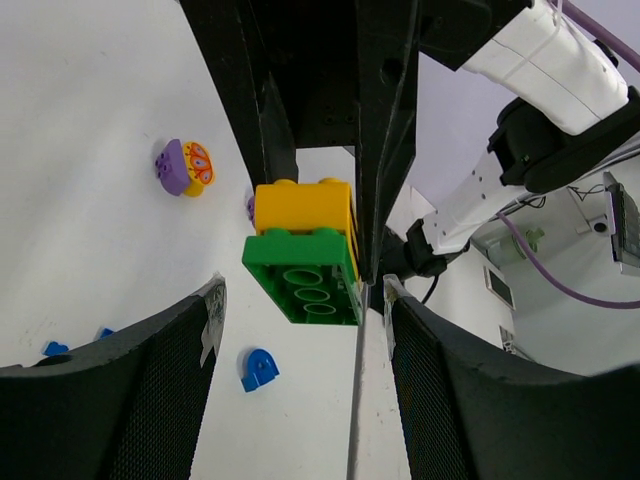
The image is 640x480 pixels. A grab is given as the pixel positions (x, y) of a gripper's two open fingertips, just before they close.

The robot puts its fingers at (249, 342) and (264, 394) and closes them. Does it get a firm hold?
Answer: Yes

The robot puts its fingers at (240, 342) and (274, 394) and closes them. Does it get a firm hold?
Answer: Yes

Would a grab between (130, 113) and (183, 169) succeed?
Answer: No

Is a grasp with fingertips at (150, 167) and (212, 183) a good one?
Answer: Yes

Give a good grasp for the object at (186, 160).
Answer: [[158, 142], [210, 196]]

